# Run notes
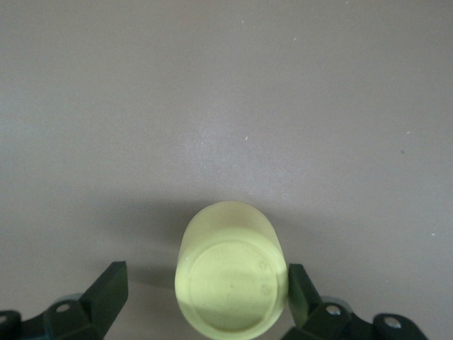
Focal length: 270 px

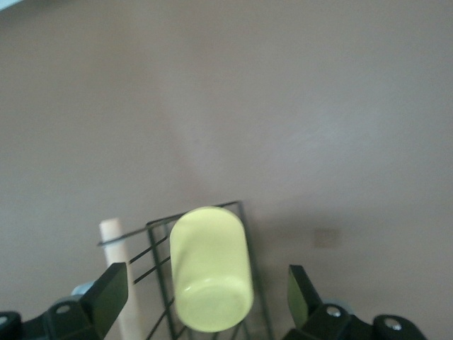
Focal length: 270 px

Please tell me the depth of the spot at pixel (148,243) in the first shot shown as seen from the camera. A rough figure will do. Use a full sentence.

Looking through the camera, the spot at pixel (148,243) in the first shot shown is about 21 cm away.

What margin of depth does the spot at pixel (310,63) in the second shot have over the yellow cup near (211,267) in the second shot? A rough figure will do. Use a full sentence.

Subtracting the depth of the yellow cup near (211,267) in the second shot from that of the spot at pixel (310,63) in the second shot gives 16 cm.

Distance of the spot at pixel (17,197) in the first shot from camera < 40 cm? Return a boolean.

true

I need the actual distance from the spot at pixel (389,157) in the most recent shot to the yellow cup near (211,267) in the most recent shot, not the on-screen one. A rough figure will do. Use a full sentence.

As the crow flies, the spot at pixel (389,157) in the most recent shot to the yellow cup near (211,267) in the most recent shot is 25 cm.

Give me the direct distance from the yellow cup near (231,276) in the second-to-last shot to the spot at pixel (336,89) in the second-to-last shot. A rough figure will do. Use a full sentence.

From the yellow cup near (231,276) in the second-to-last shot to the spot at pixel (336,89) in the second-to-last shot it is 17 cm.

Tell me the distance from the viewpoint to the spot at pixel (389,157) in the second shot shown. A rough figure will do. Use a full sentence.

From where the picture was taken, the spot at pixel (389,157) in the second shot shown is about 31 cm away.

